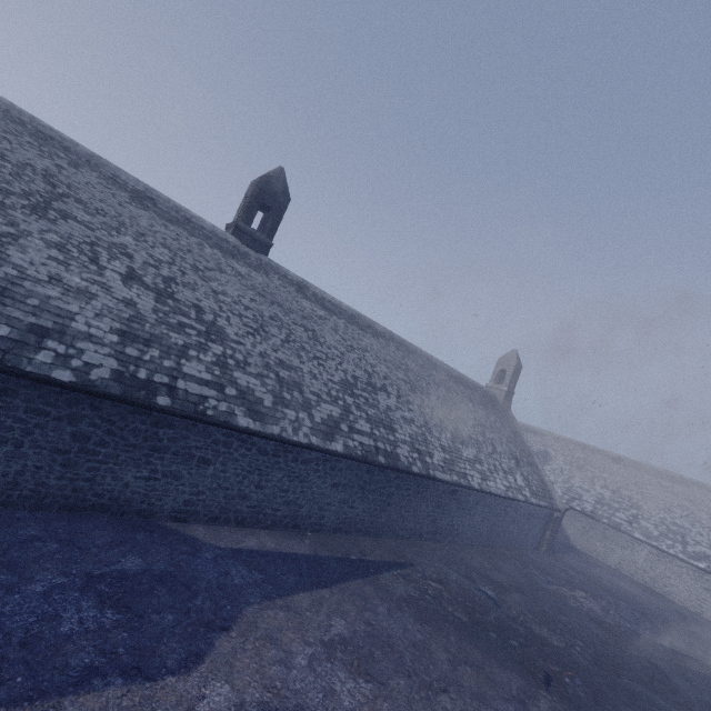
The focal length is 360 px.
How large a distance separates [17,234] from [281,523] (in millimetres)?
10495

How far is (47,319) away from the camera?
7938mm

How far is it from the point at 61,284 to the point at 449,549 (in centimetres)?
1729

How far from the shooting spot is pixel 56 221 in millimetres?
9609

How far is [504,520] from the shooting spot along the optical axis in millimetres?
19969

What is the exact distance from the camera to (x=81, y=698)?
4625mm

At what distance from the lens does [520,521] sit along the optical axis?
69.2 feet

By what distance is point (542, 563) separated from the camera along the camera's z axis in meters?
20.3

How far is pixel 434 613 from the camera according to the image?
1022 centimetres

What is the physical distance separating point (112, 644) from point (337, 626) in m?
4.48

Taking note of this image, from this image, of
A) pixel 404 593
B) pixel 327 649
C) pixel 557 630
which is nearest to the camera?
pixel 327 649

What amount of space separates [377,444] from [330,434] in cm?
241

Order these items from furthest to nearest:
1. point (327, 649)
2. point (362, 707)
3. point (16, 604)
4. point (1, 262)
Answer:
point (1, 262) → point (327, 649) → point (362, 707) → point (16, 604)

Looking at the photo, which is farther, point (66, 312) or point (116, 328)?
point (116, 328)

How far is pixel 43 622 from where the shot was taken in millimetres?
5395

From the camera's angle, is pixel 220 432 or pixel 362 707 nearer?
pixel 362 707

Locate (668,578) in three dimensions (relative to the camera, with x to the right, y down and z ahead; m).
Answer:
(22.23, 15.83, 25.27)

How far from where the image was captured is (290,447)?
1112 centimetres

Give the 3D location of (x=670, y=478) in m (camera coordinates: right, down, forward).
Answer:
(27.96, 10.90, 31.56)

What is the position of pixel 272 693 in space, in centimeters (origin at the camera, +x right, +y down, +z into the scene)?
(-134, 549, 577)

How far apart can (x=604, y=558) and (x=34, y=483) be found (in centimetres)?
3612

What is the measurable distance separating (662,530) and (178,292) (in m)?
36.6

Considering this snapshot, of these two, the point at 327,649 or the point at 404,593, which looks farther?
the point at 404,593
